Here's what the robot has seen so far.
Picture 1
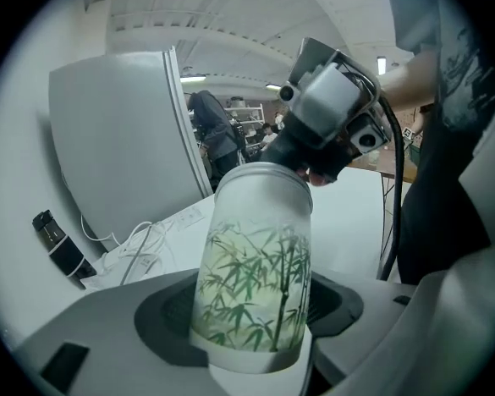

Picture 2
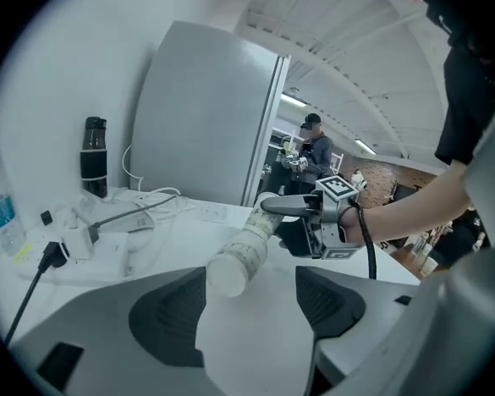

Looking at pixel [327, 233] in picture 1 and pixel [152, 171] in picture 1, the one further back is pixel [152, 171] in picture 1.
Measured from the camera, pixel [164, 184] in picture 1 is 19.4 inches away.
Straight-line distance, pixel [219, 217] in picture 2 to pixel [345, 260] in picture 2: 15.9 inches.
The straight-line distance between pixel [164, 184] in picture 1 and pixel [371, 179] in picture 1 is 35.3 inches.
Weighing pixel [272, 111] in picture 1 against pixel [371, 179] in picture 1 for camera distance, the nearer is pixel [371, 179] in picture 1.
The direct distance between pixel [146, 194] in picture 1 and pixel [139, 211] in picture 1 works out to 2.8 inches.
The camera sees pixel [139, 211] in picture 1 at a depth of 16.7 inches.
